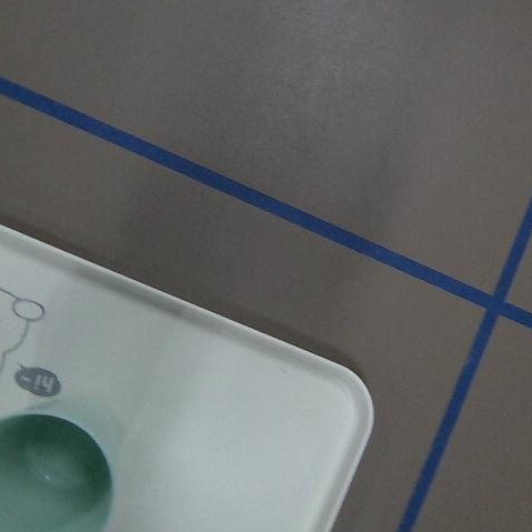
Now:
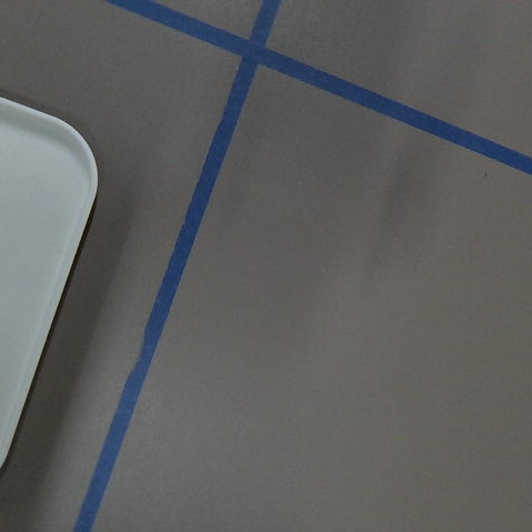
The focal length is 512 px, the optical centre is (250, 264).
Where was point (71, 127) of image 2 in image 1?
[346, 367]
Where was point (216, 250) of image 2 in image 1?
[456, 476]
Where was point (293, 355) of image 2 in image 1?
out of view
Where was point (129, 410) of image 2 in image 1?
out of view
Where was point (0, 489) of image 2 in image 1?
out of view
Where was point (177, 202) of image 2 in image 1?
[425, 433]
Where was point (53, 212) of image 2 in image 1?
[325, 440]
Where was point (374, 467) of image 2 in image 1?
out of view
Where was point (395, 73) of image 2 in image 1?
out of view
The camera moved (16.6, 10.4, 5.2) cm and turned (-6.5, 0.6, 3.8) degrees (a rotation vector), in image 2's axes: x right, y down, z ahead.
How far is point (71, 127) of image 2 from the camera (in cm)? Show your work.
In image 1: (346, 367)
Lens distortion: small
With the camera's turn undone = (346, 367) rotated by (6.5, -0.6, -3.8) degrees = (344, 301)
Parallax in x = 344 − 71 = 273 px
Pixels from centre = 344 − 250 = 94 px
Depth = (focal length × move right − pixels from centre × move ahead) ÷ parallax = (512 × 16.6 − 94 × 5.2) ÷ 273 = (8499.2 − 488.8) ÷ 273 = 8010.4 ÷ 273 = 29.3 cm
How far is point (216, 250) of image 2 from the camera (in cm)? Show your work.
In image 1: (456, 476)
Lens distortion: small
With the camera's turn undone = (456, 476) rotated by (6.5, -0.6, -3.8) degrees = (453, 397)
Parallax in x = 453 − 216 = 237 px
Pixels from centre = 453 − 250 = 203 px
Depth = (focal length × move right − pixels from centre × move ahead) ÷ parallax = (512 × 16.6 − 203 × 5.2) ÷ 237 = (8499.2 − 1055.6) ÷ 237 = 7443.6 ÷ 237 = 31.4 cm
